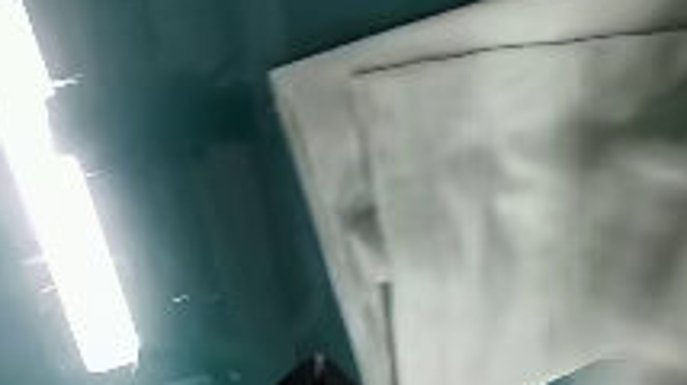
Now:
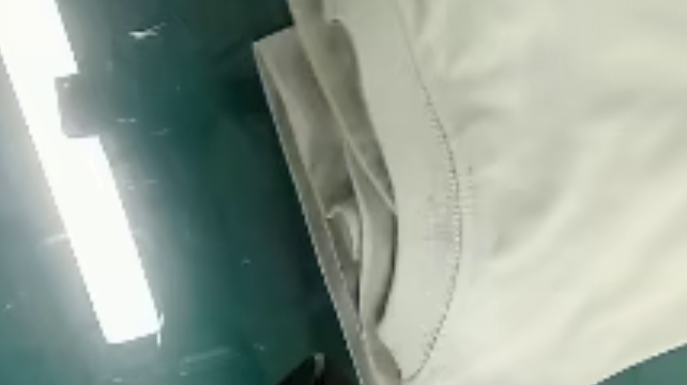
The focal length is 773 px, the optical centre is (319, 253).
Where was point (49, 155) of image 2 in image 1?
[28, 178]
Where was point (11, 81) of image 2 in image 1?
out of view
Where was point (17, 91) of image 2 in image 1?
out of view
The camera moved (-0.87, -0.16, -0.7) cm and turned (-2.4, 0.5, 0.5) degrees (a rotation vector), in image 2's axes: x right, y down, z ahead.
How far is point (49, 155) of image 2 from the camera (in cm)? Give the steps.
Match in image 1: (28, 178)
Lens distortion: small
Without the rotation = (28, 178) rotated by (2.4, -0.5, -0.5) degrees = (18, 147)
Shift in x = 18 - 49 = -31 px
Pixels from centre = 18 - 319 = -301 px
Depth = (focal length * move right - pixels from centre * move ahead) / shift = (773 * (-0.87) - (-301) * (-0.7)) / (-31) = (-672.51 - 210.7) / (-31) = -883.21 / (-31) = 28.5 cm
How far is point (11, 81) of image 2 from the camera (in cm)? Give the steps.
Match in image 1: out of view, so can't triangulate
Estimated depth ~ 27.5 cm
